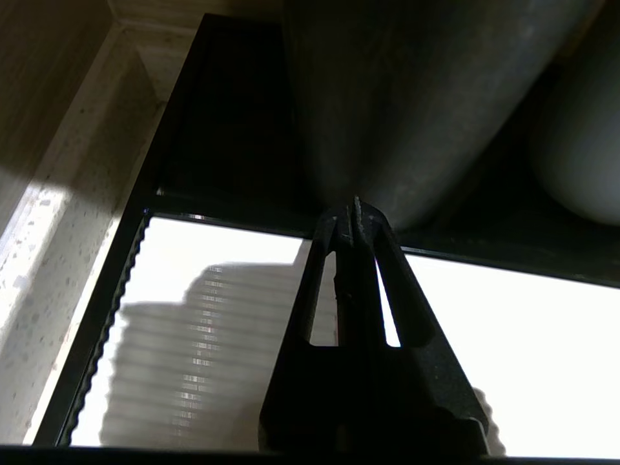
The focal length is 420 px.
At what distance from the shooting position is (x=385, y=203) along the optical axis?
141 millimetres

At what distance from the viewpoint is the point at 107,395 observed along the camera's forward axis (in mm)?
130

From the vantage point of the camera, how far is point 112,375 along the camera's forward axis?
0.132 m

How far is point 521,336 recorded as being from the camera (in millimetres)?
141

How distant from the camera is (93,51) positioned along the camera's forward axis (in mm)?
214

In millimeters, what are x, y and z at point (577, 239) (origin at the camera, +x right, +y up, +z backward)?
(102, -3, -157)

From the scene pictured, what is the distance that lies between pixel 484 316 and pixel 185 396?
0.102 metres

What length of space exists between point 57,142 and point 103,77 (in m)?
0.043

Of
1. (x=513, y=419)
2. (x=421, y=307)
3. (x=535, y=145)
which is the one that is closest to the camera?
(x=421, y=307)

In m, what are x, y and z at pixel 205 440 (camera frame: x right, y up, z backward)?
(-0.032, -0.063, -0.126)

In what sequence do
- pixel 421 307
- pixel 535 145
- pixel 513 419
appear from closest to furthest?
pixel 421 307
pixel 513 419
pixel 535 145

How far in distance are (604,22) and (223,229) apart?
144 millimetres

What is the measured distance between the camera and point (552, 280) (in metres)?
0.150

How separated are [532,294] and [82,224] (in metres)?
0.194

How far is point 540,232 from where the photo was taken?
0.158 metres

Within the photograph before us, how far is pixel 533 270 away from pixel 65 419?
163 mm

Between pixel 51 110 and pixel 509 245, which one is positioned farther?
pixel 51 110

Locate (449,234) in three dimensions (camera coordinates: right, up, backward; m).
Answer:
(0.052, -0.001, -0.156)

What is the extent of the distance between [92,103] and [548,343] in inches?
8.84

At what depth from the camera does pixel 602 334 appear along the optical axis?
142 millimetres

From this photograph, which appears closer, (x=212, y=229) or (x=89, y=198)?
(x=212, y=229)

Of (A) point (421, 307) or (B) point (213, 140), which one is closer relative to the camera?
(A) point (421, 307)

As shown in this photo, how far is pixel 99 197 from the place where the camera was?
207 mm
